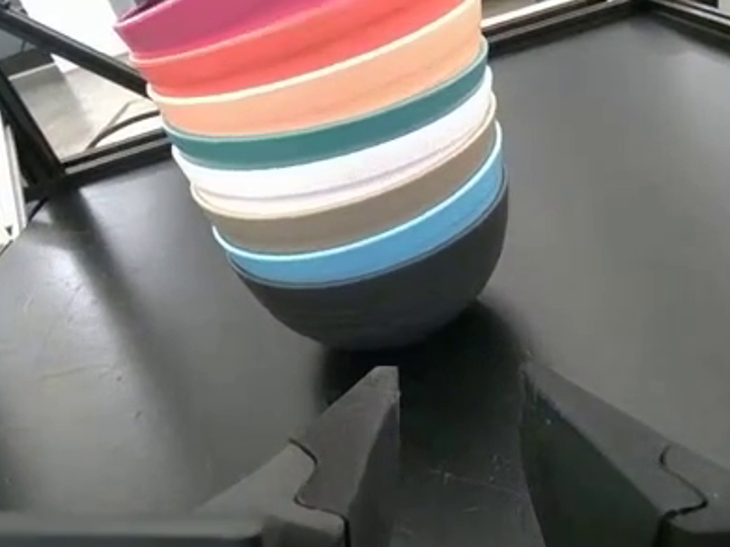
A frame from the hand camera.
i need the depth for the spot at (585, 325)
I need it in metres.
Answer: approximately 0.311m
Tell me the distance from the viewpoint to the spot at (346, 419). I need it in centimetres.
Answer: approximately 8.2cm
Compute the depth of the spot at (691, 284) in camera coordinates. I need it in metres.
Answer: approximately 0.315m
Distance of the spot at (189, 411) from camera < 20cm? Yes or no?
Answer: no
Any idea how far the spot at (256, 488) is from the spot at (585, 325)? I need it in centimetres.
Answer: approximately 27.7cm
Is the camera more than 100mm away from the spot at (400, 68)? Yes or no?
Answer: yes
